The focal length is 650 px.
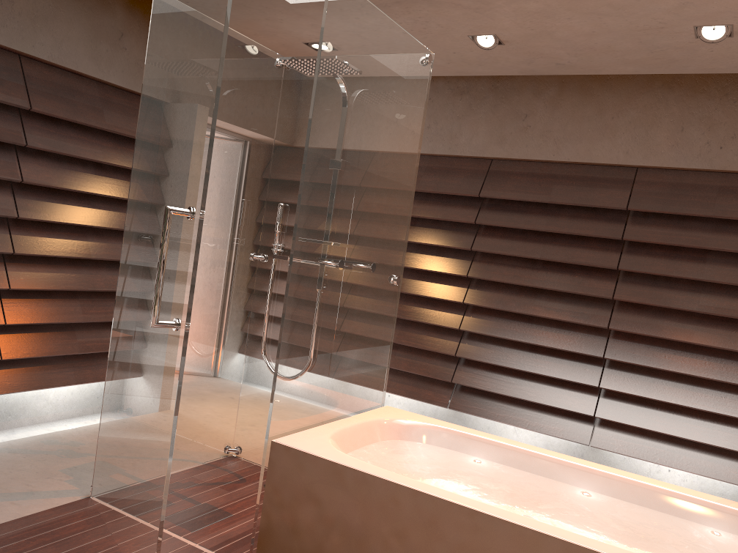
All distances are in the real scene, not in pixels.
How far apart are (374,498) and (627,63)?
2.91 meters

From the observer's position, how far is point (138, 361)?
2.45 meters

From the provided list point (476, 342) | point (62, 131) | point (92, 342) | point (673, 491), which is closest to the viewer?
point (673, 491)

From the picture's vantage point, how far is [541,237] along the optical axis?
4396 millimetres

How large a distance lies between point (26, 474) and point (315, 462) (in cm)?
156

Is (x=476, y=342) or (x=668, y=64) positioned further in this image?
(x=476, y=342)

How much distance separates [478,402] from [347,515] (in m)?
2.49

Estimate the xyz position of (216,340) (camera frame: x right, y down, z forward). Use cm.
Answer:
(-79, 33, 337)

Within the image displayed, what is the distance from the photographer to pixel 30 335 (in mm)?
3627

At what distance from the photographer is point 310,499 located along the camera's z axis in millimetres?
2279

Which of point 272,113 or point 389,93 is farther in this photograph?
point 272,113

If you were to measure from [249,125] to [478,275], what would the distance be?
6.48 ft

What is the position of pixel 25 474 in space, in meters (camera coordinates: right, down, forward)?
(-1.57, 0.91, 2.97)

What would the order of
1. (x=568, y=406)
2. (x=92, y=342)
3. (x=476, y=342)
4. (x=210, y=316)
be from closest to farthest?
(x=210, y=316), (x=92, y=342), (x=568, y=406), (x=476, y=342)

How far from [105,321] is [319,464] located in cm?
238

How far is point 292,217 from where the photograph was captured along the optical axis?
136 inches

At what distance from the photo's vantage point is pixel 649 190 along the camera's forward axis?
407 centimetres

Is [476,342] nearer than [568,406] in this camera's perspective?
No

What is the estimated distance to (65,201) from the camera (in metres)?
3.70

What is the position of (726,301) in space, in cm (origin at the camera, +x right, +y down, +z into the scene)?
(210, 15, 381)

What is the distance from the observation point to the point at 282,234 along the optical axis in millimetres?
3478

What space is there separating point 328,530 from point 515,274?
262cm

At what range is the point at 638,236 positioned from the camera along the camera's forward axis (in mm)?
4031
